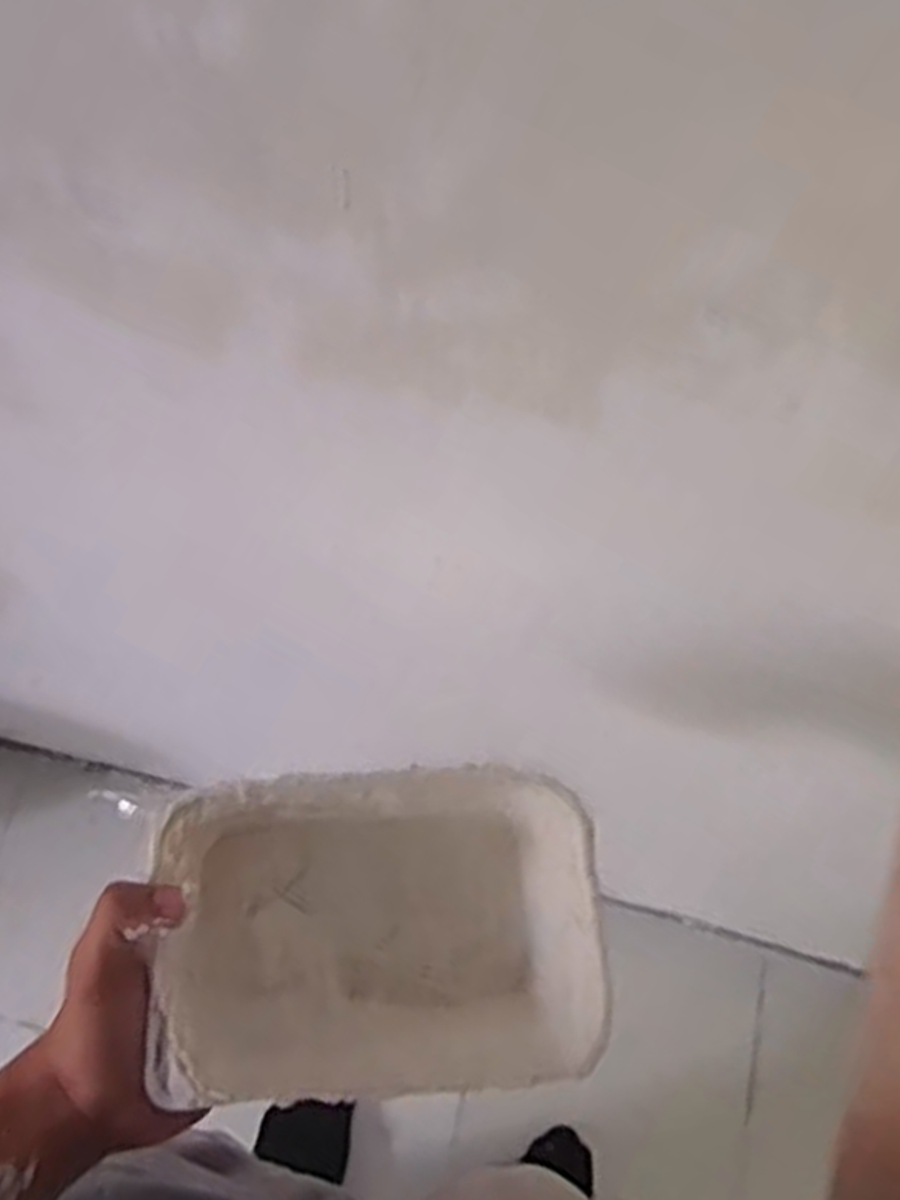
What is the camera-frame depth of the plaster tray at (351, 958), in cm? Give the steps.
Opposite edges: (154, 940), (604, 940)
Real size across the view ≈ 19.0 cm
Size in pixels = 604 - 154 = 450 px
Focal length ≈ 1190 px
Distance from the camera = focal length × real size / size in pixels = 1190 × 19.0 / 450 = 50.2 cm
